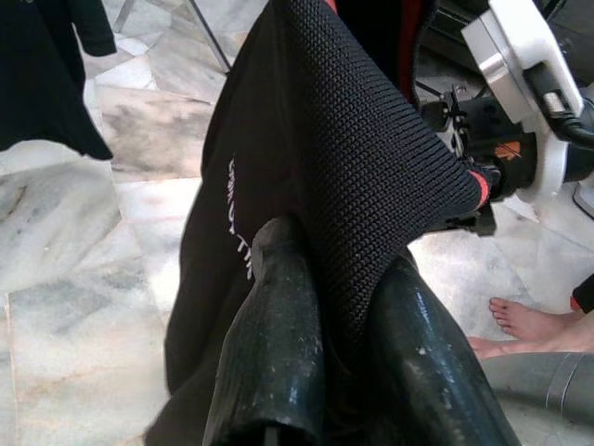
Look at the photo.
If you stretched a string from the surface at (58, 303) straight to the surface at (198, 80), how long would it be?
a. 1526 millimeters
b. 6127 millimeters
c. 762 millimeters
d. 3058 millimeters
c.
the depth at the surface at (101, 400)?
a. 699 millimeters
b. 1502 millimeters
a.
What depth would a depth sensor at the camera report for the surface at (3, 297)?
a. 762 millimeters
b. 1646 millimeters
a.
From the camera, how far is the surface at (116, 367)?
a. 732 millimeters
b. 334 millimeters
a.
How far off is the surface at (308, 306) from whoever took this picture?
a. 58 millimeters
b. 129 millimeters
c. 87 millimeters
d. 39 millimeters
a.
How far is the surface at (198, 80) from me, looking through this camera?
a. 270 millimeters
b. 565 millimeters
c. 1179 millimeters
c.
